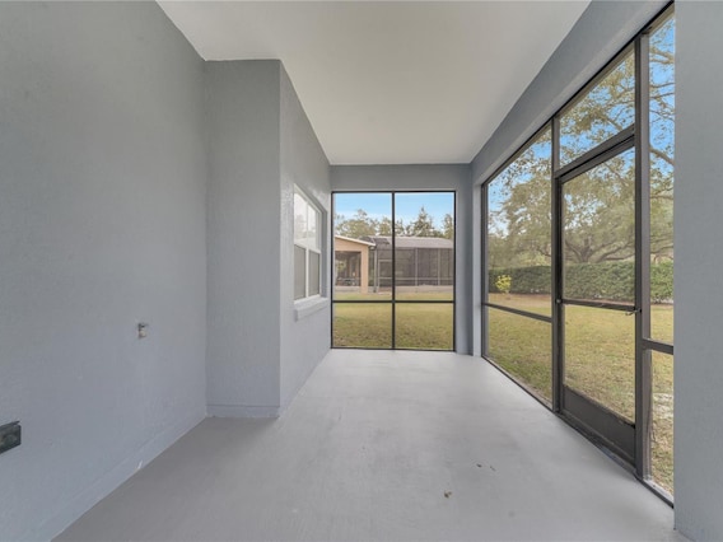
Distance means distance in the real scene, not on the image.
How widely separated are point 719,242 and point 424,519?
177cm

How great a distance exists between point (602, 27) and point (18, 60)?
300 cm

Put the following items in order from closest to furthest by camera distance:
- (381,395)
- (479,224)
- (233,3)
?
(233,3)
(381,395)
(479,224)

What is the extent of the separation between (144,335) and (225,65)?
7.33 feet

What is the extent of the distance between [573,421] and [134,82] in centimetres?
385

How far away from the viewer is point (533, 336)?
324 cm

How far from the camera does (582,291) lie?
235cm

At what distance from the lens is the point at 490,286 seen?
443 cm

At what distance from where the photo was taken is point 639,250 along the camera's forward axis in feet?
5.82

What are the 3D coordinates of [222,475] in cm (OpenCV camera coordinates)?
(-81, 120, 189)

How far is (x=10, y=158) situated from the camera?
1333 mm

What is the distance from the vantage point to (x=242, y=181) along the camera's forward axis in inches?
106

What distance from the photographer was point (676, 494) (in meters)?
1.37

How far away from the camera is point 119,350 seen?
6.02ft

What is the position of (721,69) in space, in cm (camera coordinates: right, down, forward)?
(144, -81, 118)

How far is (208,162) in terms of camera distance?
2.71 m

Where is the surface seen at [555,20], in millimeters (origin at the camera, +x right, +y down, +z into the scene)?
(1330, -1704, 2073)

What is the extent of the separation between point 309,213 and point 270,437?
8.93 ft

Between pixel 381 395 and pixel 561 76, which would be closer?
pixel 561 76

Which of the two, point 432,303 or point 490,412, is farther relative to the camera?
point 432,303

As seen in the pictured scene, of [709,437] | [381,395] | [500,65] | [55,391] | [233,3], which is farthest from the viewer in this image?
[381,395]

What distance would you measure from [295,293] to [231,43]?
232cm

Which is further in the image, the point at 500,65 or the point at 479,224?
the point at 479,224
